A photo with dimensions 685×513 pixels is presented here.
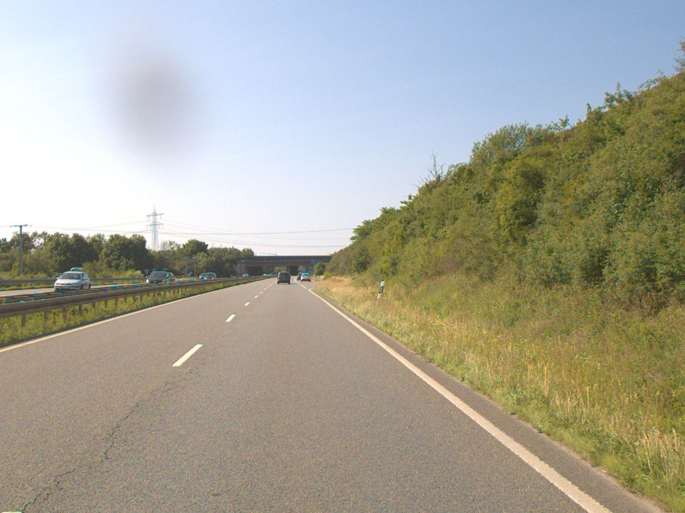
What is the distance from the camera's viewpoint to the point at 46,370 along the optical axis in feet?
40.4

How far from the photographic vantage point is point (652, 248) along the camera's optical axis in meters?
15.9

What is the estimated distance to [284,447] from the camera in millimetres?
7186

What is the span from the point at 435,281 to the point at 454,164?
9036 millimetres

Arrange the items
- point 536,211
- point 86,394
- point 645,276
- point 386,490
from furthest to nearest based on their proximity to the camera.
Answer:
1. point 536,211
2. point 645,276
3. point 86,394
4. point 386,490

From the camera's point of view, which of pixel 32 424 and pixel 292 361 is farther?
pixel 292 361

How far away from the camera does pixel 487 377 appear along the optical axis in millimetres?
11275

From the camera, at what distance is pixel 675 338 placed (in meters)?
13.5

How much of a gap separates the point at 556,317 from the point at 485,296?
20.4 ft

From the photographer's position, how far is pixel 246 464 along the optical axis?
6511 millimetres

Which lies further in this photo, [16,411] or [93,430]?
[16,411]

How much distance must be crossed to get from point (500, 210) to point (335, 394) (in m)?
17.6

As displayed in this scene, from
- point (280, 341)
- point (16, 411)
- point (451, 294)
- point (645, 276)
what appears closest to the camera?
point (16, 411)

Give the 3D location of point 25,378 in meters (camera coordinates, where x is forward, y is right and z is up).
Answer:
(11.38, -4.43, -1.63)

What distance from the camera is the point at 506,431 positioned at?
799cm

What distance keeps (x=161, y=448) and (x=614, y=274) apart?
12.8 meters

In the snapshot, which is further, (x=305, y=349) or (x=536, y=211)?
(x=536, y=211)

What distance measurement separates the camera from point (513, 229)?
25304mm

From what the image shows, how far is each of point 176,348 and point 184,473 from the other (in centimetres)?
993

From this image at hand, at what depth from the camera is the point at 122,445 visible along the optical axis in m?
7.13

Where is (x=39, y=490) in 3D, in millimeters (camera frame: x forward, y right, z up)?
(5572, -2078, -1532)

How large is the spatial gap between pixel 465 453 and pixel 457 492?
1.22 metres

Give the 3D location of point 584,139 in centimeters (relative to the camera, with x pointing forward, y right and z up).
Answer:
(2544, 730, 336)
